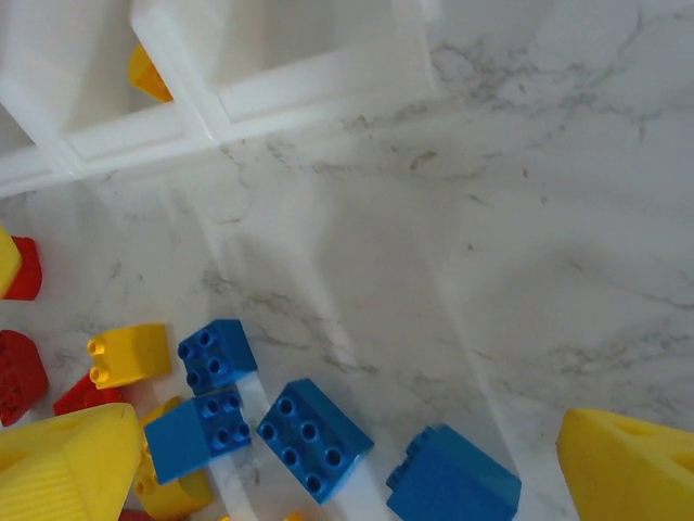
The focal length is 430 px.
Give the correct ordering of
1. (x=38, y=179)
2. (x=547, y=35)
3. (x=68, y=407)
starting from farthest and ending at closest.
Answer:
(x=38, y=179) → (x=68, y=407) → (x=547, y=35)

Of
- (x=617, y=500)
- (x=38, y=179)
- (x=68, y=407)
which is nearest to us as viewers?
(x=617, y=500)

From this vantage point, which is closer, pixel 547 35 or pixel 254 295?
pixel 547 35

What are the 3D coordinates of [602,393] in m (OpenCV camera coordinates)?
(0.101, 0.051, 0.167)

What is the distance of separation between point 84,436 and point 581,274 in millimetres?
177

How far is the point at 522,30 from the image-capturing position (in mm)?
198

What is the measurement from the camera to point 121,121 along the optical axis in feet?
0.80

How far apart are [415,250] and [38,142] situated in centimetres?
24.8

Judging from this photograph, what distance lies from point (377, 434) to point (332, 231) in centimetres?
10.4

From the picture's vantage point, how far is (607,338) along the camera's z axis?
0.17 m

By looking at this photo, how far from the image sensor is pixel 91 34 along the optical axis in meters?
0.29

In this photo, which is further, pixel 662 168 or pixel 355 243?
pixel 355 243

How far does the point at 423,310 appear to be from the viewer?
0.20 metres

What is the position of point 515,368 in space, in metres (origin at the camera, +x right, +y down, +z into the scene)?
(0.072, 0.045, 0.182)

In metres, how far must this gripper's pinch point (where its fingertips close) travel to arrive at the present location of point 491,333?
0.11

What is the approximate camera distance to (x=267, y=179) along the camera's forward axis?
0.823ft

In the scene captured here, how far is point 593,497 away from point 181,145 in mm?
241

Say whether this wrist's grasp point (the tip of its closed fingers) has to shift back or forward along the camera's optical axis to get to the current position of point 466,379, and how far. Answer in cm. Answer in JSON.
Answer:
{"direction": "forward", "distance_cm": 9.6}

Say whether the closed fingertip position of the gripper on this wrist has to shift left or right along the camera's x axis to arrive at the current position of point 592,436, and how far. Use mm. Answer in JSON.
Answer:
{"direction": "right", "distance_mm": 47}

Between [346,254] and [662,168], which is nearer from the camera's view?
[662,168]

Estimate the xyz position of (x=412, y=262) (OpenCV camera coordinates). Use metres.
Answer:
(0.032, -0.001, 0.207)

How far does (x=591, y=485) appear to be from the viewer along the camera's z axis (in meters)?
0.08

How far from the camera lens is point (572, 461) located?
91mm

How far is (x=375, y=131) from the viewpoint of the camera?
224 millimetres

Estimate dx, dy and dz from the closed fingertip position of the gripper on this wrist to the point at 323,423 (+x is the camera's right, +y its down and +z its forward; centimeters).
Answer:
(-1.1, 3.7, 10.1)

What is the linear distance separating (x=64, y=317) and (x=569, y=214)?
341mm

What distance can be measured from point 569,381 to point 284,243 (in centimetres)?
15.5
